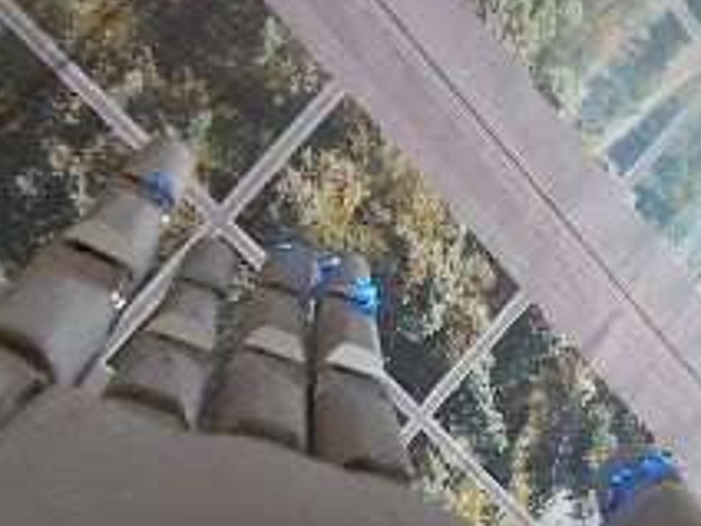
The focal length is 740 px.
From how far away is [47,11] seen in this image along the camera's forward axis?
0.450 meters

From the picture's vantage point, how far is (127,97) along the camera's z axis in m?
0.464

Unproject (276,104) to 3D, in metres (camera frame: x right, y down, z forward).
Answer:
(-0.047, -0.095, 0.484)

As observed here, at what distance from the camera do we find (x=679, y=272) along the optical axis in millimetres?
556

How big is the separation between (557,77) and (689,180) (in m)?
0.130

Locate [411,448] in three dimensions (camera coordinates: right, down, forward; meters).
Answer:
(0.046, 0.126, 0.541)

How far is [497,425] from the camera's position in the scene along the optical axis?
0.549 metres

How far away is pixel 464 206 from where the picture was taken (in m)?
0.518

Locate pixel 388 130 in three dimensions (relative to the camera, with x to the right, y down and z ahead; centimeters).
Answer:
(2.7, -8.3, 50.1)

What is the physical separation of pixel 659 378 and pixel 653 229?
10.9cm

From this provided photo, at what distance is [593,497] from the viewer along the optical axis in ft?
1.876

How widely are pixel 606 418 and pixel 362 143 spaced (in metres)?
0.273

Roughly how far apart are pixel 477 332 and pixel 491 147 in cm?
12.3

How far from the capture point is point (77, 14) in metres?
0.453

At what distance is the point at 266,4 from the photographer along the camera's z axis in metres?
0.473

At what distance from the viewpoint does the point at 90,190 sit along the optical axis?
0.468m
